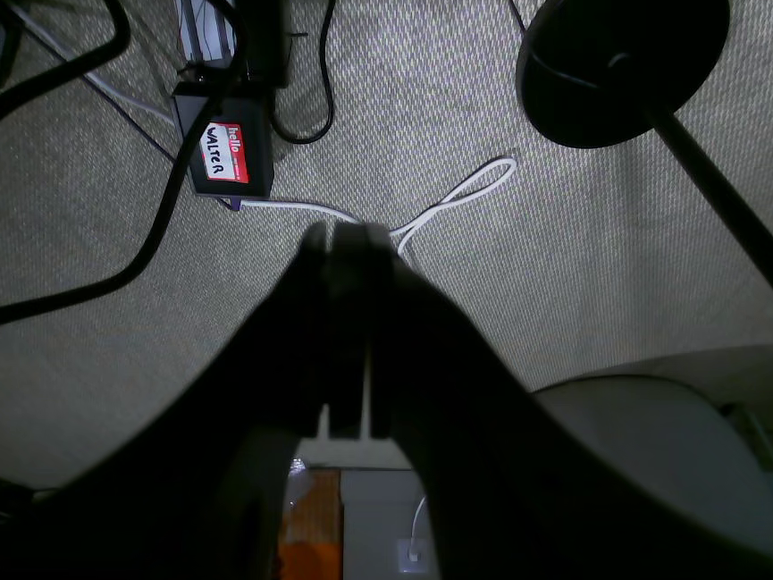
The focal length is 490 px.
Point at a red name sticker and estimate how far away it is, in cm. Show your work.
Location: (226, 151)
Endpoints: (219, 122), (228, 181)
Span in the image = √((228 − 219)² + (181 − 122)²) = 60 px
True span ≈ 6.5 cm
Distance = focal length × true span ÷ span in the image = 490 × 6.5 ÷ 60 = 53.1 cm
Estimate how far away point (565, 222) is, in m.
0.755
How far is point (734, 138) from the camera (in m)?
0.645
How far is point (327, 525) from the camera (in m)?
1.227
